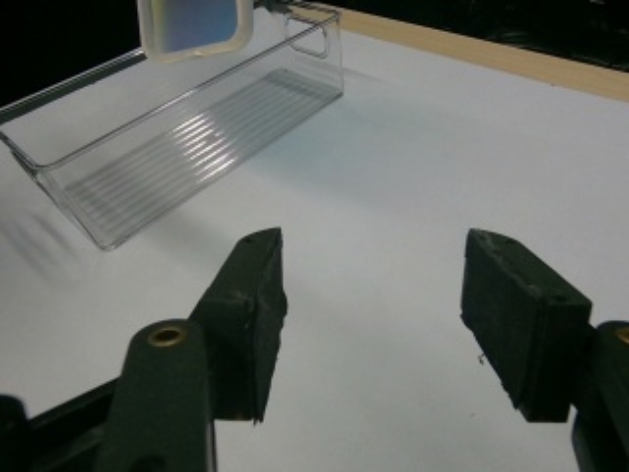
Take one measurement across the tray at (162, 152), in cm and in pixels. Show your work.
Real size ≈ 25.6 cm
Opposite edges: (39, 186), (338, 55)
Size in the image = sqrt((338 - 39)^2 + (186 - 55)^2) = 326 px
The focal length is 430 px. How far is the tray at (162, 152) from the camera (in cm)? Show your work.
Depth = focal length * real size / size in the image = 430 * 25.6 / 326 = 33.8 cm
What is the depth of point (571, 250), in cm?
25.5
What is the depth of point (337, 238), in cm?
27.8
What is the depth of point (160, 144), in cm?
36.8
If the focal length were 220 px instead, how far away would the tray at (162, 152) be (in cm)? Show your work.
Depth = focal length * real size / size in the image = 220 * 25.6 / 326 = 17.3 cm
